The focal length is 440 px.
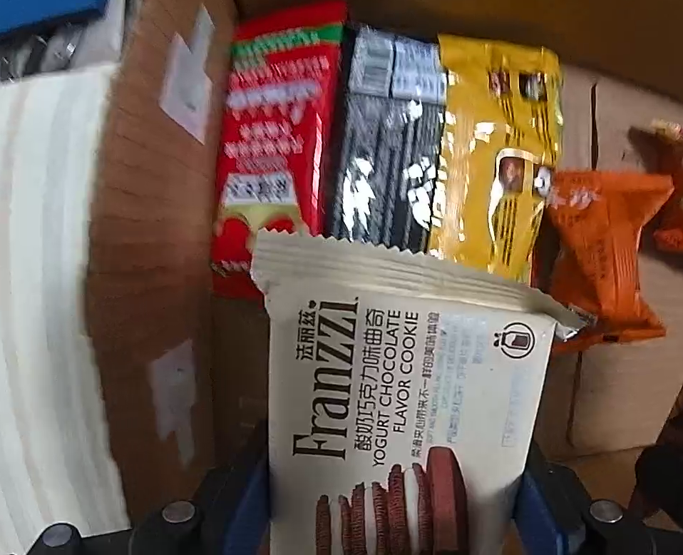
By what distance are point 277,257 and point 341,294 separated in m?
0.016

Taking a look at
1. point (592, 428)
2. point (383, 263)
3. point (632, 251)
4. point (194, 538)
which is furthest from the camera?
point (592, 428)

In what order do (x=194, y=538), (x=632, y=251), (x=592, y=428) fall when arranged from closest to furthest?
(x=194, y=538) < (x=632, y=251) < (x=592, y=428)

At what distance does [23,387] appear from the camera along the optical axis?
0.222 metres

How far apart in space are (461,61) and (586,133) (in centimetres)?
9.0

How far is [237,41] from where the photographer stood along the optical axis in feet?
0.628

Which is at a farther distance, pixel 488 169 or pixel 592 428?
pixel 592 428

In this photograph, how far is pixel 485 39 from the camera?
202 mm

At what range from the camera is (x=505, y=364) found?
0.286 ft

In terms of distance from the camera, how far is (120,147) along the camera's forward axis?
0.116m

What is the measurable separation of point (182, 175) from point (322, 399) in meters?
0.113

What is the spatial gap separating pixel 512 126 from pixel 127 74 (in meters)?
0.154

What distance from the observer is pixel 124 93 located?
112 mm

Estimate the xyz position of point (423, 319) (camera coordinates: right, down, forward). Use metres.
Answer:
(0.017, 0.009, 0.088)

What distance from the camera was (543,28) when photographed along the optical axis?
187 millimetres

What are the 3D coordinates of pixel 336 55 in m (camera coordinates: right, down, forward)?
(-0.004, -0.097, 0.175)

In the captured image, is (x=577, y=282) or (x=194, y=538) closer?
(x=194, y=538)

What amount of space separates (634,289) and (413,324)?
0.492ft

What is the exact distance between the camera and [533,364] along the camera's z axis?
0.087 m

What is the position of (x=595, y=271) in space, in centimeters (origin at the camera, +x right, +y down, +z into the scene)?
(11.7, -0.4, 17.9)

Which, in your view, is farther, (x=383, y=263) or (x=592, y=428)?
(x=592, y=428)

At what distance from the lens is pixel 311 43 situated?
177 millimetres

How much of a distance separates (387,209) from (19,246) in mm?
220
